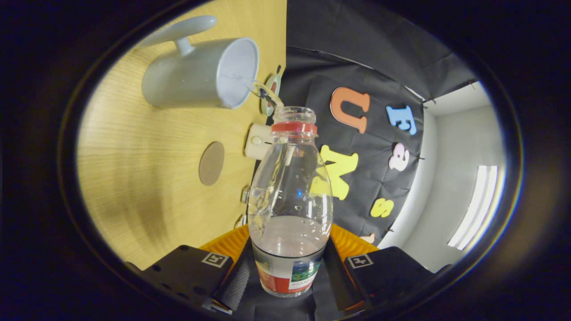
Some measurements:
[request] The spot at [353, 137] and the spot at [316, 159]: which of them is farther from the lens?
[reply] The spot at [353, 137].
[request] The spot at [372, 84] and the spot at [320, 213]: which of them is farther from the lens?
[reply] The spot at [372, 84].
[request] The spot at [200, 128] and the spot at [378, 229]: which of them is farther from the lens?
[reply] The spot at [378, 229].
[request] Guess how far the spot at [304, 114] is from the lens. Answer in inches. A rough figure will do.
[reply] 4 in.
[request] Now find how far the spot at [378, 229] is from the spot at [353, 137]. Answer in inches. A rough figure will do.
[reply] 41 in.
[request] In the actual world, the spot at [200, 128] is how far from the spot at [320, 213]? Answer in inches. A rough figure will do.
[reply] 8 in.
